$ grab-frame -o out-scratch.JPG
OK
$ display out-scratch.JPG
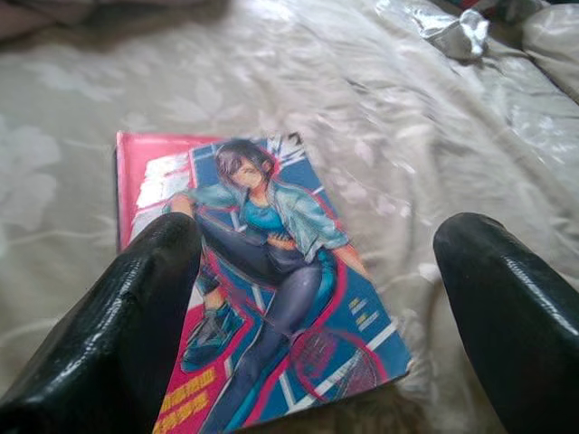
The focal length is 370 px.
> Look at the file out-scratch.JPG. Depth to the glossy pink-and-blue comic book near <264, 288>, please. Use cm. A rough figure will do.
about 22 cm
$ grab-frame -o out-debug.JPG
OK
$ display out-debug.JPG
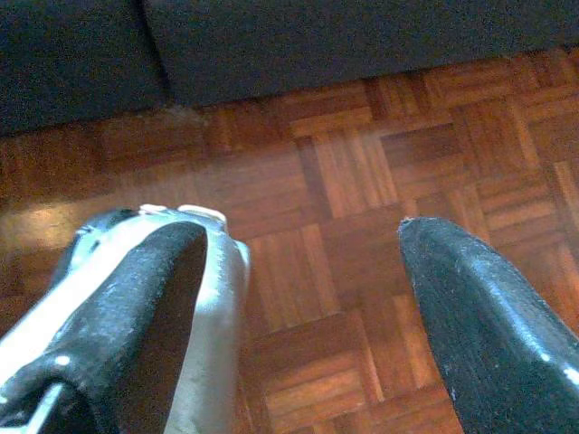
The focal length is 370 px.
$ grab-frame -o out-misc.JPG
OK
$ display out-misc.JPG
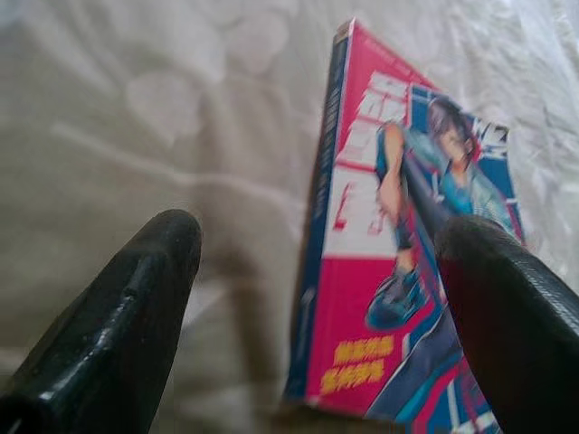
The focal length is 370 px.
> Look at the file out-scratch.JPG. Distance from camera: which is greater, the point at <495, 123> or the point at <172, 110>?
the point at <495, 123>
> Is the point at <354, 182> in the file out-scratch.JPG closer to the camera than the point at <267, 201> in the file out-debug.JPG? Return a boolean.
true
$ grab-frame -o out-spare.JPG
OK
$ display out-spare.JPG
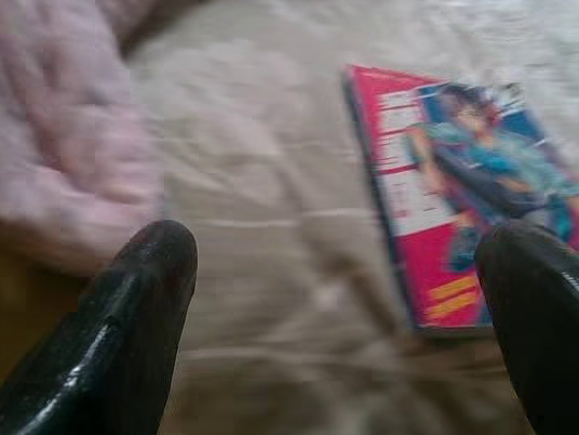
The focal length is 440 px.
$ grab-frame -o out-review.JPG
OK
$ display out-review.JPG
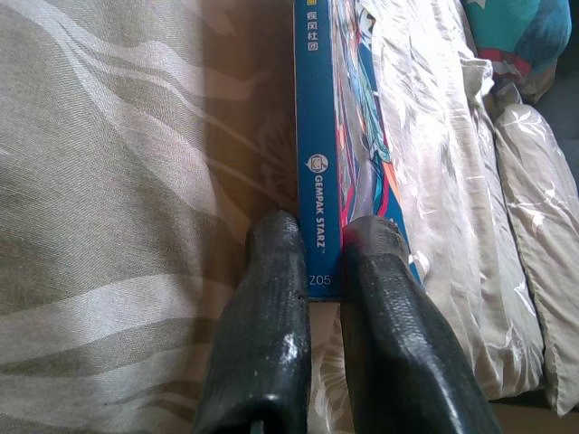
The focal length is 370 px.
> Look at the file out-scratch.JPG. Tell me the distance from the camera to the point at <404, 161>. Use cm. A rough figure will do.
about 37 cm
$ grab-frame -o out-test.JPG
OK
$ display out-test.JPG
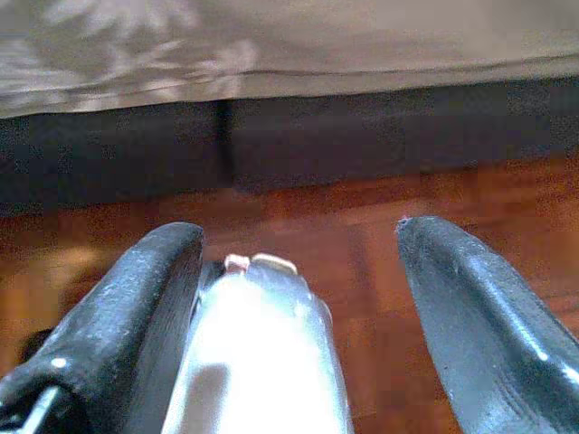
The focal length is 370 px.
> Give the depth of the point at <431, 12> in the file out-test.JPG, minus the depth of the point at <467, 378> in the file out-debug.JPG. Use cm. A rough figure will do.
20 cm
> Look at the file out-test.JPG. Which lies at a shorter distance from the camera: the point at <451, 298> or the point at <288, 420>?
the point at <451, 298>
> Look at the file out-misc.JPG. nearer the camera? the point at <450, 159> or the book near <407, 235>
the book near <407, 235>
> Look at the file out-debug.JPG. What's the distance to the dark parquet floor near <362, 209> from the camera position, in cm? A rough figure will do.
about 63 cm
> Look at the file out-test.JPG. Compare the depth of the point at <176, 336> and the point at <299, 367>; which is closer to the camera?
the point at <176, 336>
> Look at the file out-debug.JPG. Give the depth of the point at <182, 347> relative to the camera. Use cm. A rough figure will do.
about 8 cm
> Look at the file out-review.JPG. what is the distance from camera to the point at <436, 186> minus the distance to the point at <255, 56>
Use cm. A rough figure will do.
about 20 cm
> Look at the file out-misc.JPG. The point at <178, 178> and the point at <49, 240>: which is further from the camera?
the point at <178, 178>
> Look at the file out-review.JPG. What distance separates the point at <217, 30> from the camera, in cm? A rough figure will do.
about 12 cm
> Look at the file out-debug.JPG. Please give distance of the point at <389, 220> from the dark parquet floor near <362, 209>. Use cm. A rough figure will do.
about 5 cm
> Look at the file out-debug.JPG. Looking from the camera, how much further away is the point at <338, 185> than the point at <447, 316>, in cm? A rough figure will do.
about 56 cm
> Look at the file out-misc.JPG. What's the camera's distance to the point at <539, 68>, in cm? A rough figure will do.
about 44 cm
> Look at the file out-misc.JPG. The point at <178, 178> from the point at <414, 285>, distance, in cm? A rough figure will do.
about 11 cm
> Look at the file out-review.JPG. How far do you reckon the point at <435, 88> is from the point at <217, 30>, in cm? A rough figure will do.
about 38 cm
